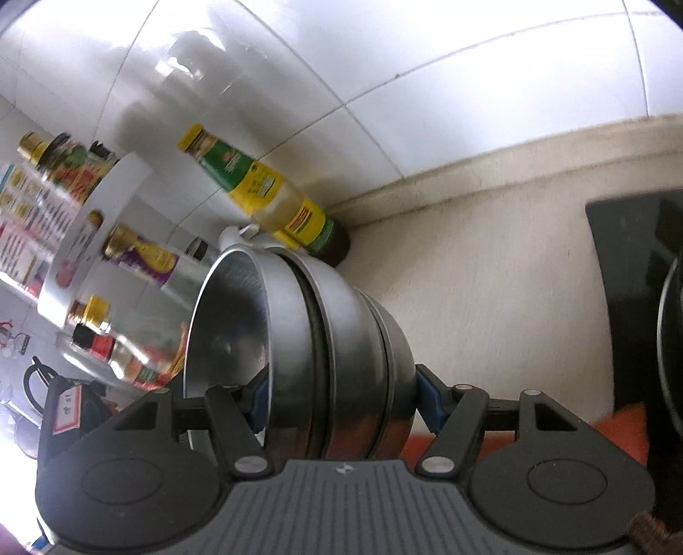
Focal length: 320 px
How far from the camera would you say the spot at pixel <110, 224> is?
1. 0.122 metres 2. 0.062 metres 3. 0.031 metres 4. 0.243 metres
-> 4
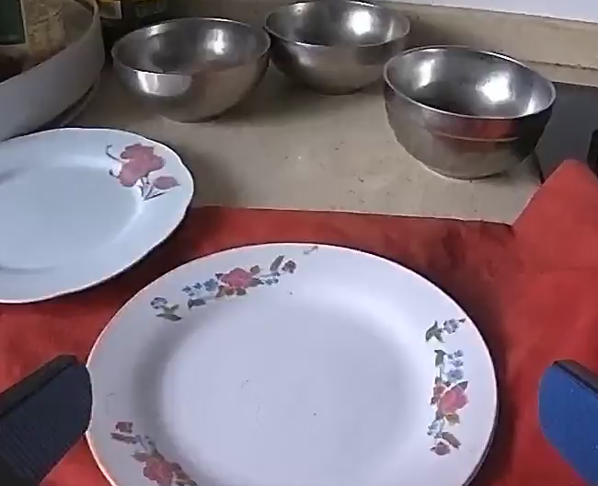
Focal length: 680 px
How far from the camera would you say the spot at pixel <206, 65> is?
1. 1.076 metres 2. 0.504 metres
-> 2
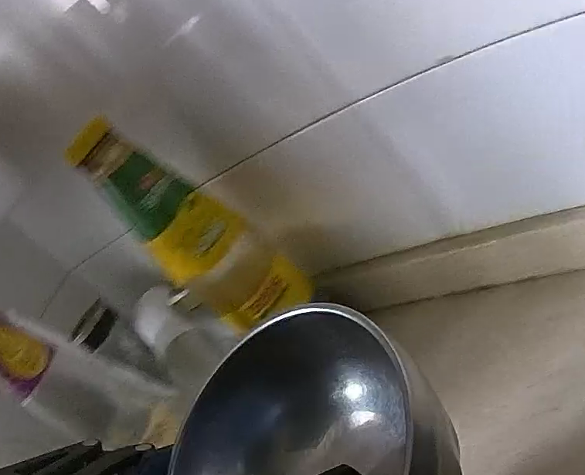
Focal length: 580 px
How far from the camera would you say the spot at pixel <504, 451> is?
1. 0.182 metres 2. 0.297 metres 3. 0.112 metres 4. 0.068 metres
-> 2
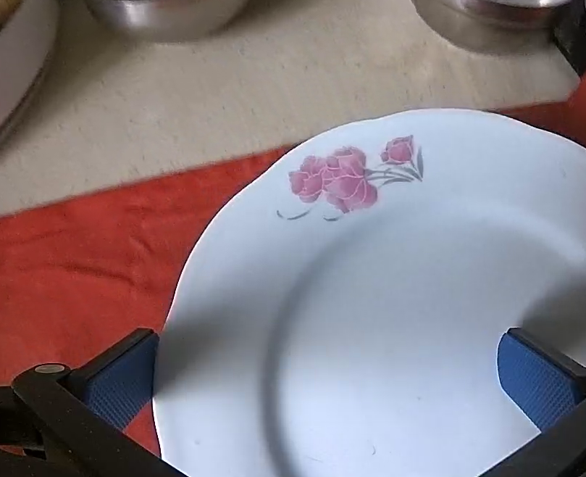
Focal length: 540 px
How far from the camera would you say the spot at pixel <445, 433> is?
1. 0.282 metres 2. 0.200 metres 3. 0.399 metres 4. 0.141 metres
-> 4
